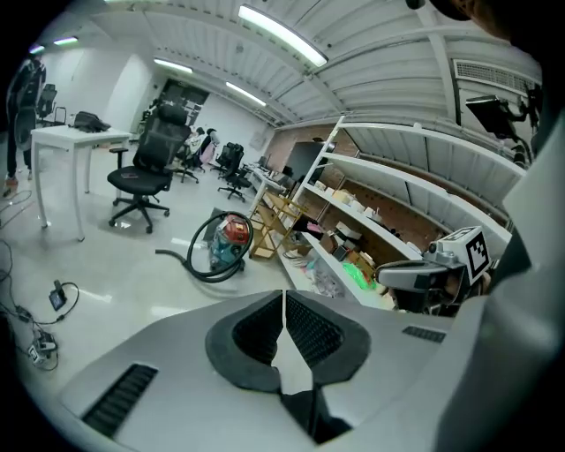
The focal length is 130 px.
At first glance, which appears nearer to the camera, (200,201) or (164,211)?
(164,211)

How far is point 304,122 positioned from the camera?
10.191 feet

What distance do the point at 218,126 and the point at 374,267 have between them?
627.1 centimetres

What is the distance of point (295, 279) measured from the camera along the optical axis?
1339 millimetres

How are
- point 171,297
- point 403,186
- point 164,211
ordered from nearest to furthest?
point 171,297 < point 403,186 < point 164,211

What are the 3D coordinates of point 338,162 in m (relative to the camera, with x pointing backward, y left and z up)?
(-1.407, -0.647, 0.730)

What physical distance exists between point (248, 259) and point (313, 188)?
1101 millimetres

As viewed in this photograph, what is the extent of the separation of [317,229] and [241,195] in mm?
2315

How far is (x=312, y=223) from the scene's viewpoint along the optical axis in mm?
1587

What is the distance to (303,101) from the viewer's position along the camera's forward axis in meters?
2.685

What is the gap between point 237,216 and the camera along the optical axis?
1.246 metres

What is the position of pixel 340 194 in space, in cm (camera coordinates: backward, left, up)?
(-122.6, -55.9, 30.2)

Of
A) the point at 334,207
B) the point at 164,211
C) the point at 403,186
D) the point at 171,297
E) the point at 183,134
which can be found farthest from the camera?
the point at 334,207

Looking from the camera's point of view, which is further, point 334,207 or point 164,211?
point 334,207

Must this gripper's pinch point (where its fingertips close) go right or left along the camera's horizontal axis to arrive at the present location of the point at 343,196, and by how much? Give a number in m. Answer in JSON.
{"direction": "right", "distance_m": 0.571}

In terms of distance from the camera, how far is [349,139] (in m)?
1.979

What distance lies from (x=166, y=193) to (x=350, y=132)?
2731mm

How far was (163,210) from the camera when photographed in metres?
1.338

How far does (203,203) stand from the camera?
6.661 ft

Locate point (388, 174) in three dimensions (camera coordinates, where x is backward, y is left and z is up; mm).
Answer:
(-830, -810, 392)

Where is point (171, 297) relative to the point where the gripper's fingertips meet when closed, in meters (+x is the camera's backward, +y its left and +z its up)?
(-0.590, 0.773, -0.440)

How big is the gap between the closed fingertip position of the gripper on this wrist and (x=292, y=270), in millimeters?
1407

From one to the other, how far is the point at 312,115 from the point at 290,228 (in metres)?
3.621

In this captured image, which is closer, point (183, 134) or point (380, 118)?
point (183, 134)

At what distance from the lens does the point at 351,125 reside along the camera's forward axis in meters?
1.191

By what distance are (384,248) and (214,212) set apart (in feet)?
6.069

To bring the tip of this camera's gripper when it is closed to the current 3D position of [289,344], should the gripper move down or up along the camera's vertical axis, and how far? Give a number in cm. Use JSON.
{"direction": "down", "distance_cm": 86.1}
